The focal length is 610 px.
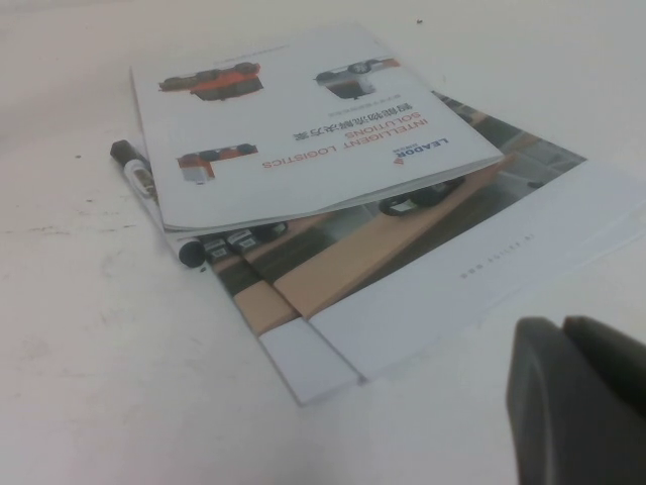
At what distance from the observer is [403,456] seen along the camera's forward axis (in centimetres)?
24.5

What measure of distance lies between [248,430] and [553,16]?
19.21 inches

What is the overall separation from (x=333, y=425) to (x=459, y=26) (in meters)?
0.438

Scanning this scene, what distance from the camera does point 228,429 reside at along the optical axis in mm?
263

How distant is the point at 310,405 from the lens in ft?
0.876

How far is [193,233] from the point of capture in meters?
0.356

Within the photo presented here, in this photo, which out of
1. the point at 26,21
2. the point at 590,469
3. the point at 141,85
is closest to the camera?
the point at 590,469

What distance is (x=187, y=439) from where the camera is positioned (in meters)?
0.261

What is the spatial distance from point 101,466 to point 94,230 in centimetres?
16.6

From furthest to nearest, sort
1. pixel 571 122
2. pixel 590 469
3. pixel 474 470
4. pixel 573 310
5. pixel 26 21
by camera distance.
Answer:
pixel 26 21 → pixel 571 122 → pixel 573 310 → pixel 474 470 → pixel 590 469

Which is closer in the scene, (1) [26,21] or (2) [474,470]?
(2) [474,470]

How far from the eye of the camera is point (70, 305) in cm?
33.1

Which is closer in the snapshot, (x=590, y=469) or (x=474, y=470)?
(x=590, y=469)

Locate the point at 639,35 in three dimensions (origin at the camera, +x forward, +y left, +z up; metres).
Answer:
(0.515, -0.273, 0.180)

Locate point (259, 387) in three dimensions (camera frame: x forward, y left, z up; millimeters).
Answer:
(277, 25, -63)

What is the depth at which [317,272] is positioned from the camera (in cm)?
32.4

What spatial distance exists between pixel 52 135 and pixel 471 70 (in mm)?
337

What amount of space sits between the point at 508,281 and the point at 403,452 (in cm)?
10.9

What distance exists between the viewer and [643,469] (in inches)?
2.61

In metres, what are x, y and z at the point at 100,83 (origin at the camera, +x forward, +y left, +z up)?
(0.551, 0.192, 0.149)

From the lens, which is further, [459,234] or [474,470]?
[459,234]

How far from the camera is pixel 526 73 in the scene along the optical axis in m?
0.483

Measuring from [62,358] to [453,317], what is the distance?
0.193 metres
